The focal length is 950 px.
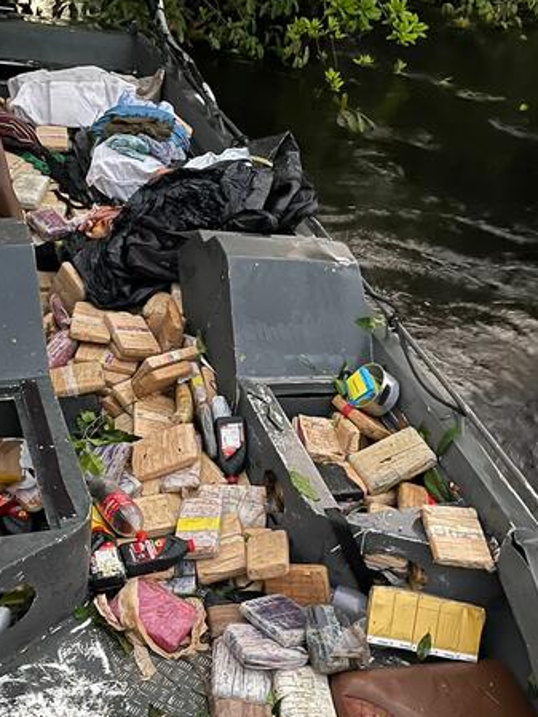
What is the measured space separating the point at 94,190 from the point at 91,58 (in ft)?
6.24

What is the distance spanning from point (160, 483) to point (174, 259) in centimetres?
133

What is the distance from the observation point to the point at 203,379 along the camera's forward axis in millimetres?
3925

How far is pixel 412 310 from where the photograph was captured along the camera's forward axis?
296 inches

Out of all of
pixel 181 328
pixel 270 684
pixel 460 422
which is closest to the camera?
pixel 270 684

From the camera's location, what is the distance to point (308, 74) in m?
11.2

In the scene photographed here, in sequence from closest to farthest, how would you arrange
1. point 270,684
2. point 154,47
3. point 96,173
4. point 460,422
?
1. point 270,684
2. point 460,422
3. point 96,173
4. point 154,47

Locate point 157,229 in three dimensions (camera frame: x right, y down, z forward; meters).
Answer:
(-0.53, -0.60, 4.50)

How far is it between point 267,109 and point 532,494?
786 cm

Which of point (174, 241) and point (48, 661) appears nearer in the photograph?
point (48, 661)

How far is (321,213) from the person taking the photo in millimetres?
8565

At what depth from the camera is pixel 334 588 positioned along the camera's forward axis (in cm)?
323

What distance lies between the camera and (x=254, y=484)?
3.63 metres

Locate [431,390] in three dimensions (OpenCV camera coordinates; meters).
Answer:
(0.64, 0.13, 3.71)

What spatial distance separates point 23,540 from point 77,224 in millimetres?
2518

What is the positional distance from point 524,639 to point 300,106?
27.6 ft

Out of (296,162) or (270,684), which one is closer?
(270,684)

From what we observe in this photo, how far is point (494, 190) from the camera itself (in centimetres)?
964

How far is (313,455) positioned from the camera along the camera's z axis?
3618 millimetres

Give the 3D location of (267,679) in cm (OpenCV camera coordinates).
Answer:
(0, 101, 291)

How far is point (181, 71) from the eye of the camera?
6171 mm

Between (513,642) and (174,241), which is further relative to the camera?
(174,241)

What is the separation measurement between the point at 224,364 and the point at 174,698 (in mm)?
1450
